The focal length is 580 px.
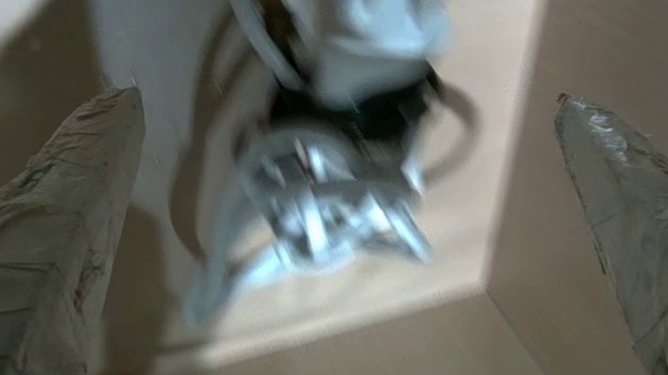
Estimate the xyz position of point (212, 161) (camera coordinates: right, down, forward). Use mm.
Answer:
(-47, -10, 219)

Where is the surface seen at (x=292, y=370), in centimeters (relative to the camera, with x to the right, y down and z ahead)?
(-2.2, 8.8, 28.9)

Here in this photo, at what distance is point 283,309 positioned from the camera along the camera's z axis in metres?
0.277

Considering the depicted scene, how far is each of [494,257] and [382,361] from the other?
78 millimetres

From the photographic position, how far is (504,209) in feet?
0.945

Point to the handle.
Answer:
(349, 2)

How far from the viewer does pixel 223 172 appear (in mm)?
223

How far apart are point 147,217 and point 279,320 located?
0.089 metres

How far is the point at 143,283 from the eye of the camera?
0.240 m

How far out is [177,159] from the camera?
21.3cm

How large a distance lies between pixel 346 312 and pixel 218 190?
4.08 inches

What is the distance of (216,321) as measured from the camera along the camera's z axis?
0.877 feet

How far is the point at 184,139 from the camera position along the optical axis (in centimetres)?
20.9

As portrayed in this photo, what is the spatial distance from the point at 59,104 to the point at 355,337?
0.184 m

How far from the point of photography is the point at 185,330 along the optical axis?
0.264m
